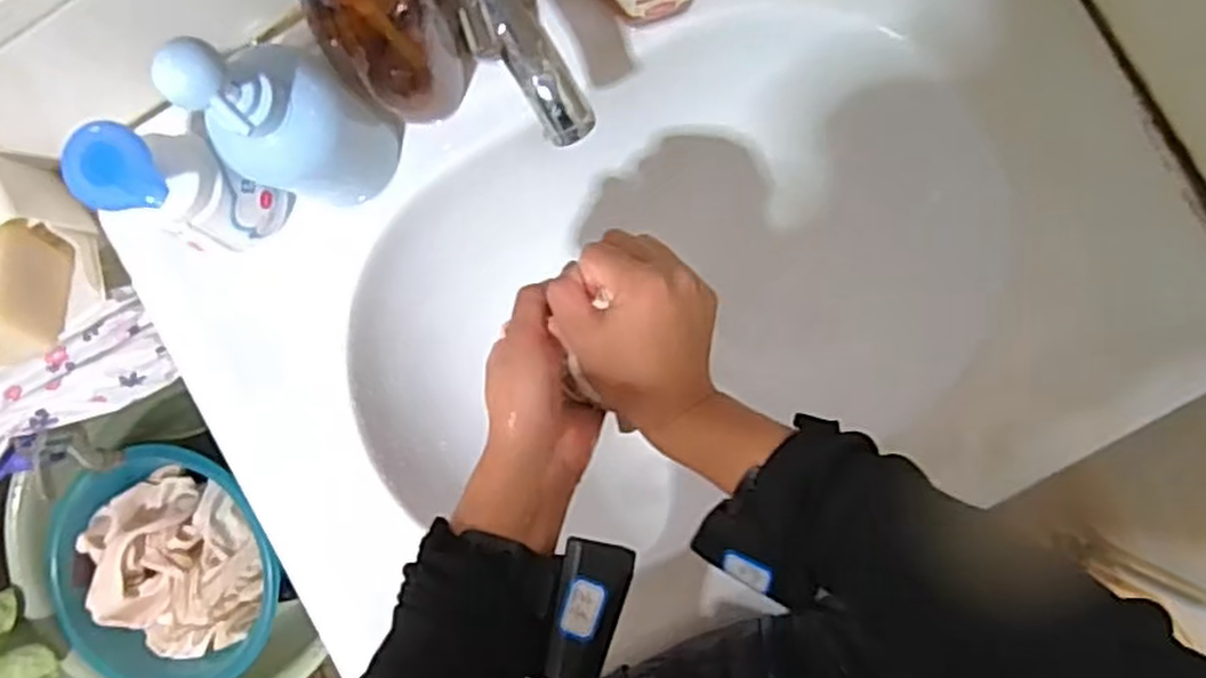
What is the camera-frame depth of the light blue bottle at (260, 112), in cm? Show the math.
Edges: (175, 38), (368, 202)
Physical span across the line of sight: about 14.0 cm
Span in pixels = sqrt((368 - 175)^2 + (202 - 38)^2) = 253 px
Focal length: about 840 px
Depth = focal length * physical span / span in pixels = 840 * 14.0 / 253 = 46.5 cm
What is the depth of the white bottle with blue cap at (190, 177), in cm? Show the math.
Edges: (63, 146), (290, 215)
Physical span across the line of sight: about 13.8 cm
Span in pixels = sqrt((290 - 63)^2 + (215 - 146)^2) = 237 px
Depth = focal length * physical span / span in pixels = 840 * 13.8 / 237 = 48.9 cm
